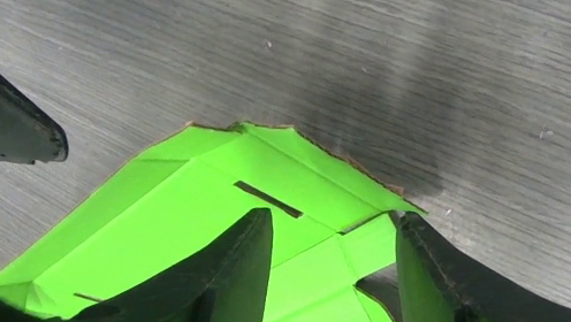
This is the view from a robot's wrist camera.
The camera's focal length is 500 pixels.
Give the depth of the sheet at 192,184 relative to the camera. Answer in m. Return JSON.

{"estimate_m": 0.189}

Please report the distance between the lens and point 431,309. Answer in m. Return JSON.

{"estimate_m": 0.095}

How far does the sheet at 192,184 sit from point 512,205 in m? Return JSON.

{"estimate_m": 0.120}

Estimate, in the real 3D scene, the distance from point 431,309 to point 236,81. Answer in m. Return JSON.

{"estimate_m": 0.157}

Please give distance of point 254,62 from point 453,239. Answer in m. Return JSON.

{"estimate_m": 0.113}

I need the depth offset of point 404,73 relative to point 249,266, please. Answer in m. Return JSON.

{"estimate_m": 0.071}

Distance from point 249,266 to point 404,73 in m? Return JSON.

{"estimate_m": 0.107}

